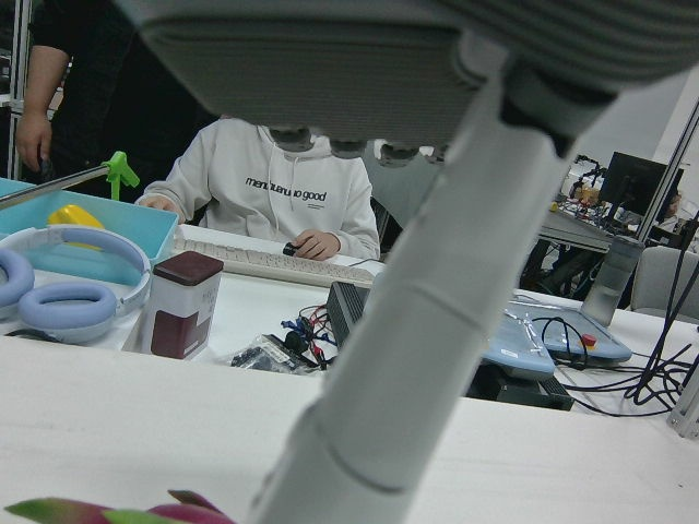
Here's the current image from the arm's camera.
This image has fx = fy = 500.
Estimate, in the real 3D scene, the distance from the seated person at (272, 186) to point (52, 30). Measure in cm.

roughly 67.3 cm

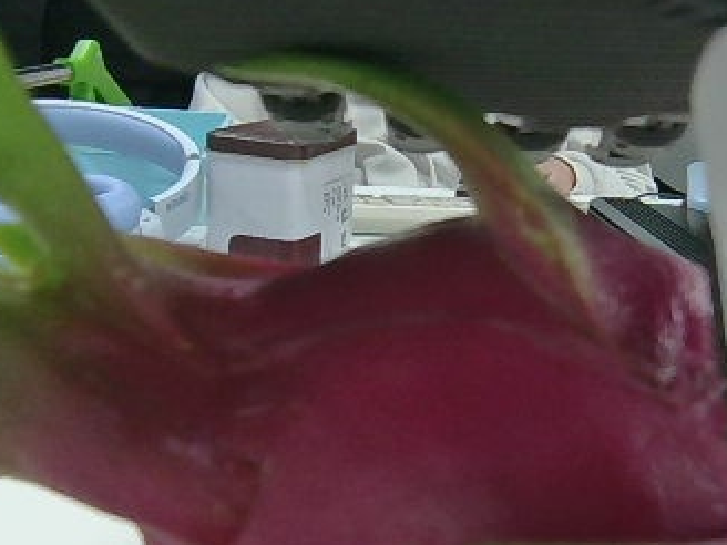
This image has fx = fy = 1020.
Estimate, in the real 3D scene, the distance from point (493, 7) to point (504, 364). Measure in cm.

roughly 3.6 cm

